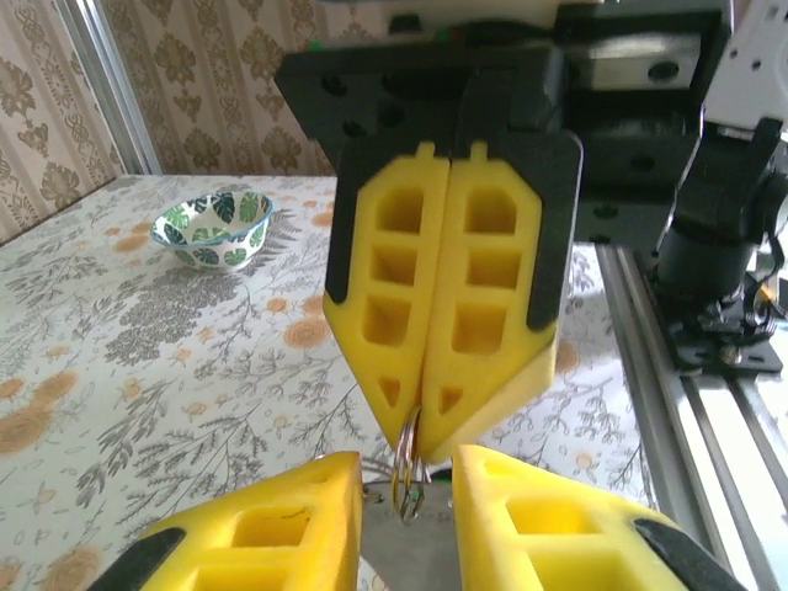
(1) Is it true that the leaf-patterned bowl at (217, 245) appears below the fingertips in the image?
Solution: no
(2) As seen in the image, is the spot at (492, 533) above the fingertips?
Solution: no
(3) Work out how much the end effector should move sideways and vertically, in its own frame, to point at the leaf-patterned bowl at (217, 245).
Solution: left by 17.4 cm and down by 8.2 cm
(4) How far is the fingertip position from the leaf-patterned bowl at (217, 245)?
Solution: ~40.6 cm
